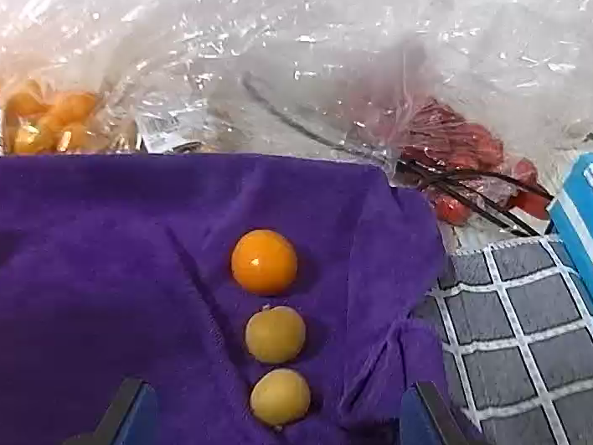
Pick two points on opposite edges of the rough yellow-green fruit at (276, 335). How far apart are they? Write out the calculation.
Real span ≈ 2.8 cm
Endpoints: (244, 335), (305, 335)
Span in the image = 305 - 244 = 61 px
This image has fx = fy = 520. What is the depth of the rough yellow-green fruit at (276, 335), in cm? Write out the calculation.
Distance = focal length × real span / span in the image = 520 × 2.8 / 61 = 23.9 cm
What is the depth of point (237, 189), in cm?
30.6
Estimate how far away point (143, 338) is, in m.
0.25
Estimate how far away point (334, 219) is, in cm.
30.2
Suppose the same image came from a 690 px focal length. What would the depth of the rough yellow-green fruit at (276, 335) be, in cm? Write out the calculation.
Distance = focal length × real span / span in the image = 690 × 2.8 / 61 = 31.7 cm
